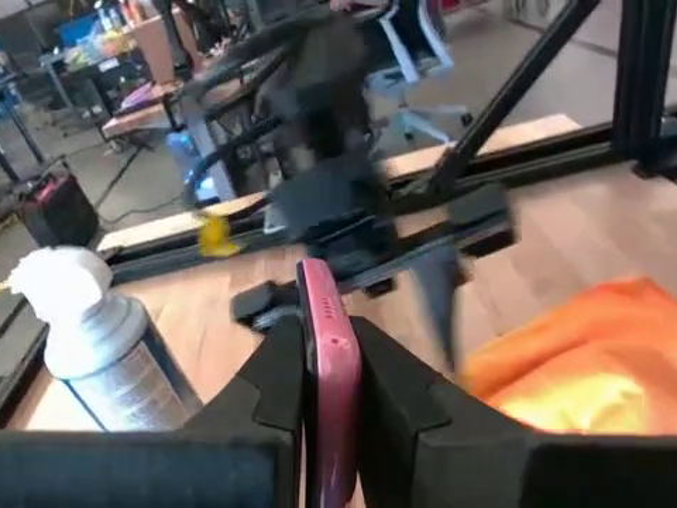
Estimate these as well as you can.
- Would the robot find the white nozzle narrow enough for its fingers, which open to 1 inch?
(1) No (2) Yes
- (1) No
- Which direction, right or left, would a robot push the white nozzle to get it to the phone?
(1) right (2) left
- (1) right
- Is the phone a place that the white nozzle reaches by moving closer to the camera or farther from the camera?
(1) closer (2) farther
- (1) closer
